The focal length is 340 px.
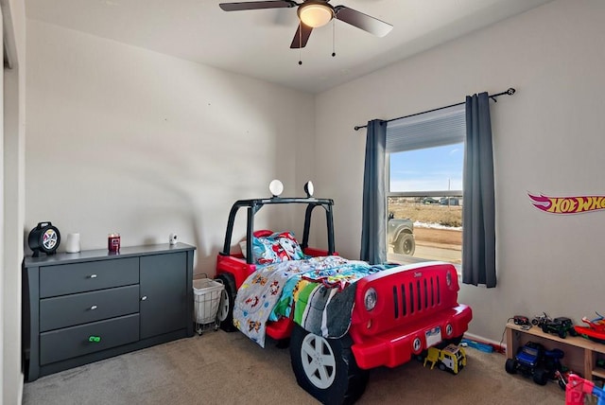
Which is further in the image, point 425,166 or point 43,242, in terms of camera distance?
point 425,166

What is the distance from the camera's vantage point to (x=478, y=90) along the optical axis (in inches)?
113

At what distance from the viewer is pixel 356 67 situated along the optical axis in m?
3.64

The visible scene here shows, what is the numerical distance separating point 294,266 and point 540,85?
235 cm

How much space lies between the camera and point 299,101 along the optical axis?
440 cm

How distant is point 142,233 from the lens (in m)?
3.19

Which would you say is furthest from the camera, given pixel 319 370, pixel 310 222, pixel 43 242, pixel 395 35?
pixel 310 222

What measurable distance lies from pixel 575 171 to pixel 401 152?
152cm

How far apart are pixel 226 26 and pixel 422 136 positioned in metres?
2.05

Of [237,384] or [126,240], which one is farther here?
[126,240]

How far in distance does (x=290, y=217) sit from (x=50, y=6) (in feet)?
9.84

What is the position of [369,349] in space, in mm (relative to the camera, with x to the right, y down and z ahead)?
(369, 813, 1854)

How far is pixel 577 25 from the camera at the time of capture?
2367 millimetres

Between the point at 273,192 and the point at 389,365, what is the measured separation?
1837mm

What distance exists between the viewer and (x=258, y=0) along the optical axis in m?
2.53

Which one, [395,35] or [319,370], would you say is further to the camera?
[395,35]

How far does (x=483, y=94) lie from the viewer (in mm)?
2740

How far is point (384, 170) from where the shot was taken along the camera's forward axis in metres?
3.57

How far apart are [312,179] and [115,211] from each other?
7.80ft

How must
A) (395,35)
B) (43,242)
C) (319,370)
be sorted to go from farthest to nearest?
(395,35) > (43,242) > (319,370)

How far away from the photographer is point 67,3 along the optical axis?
247cm

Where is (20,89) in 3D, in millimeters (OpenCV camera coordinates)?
(-1779, -712, 2113)

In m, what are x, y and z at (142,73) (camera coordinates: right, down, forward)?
(-1.53, -1.23, 3.20)
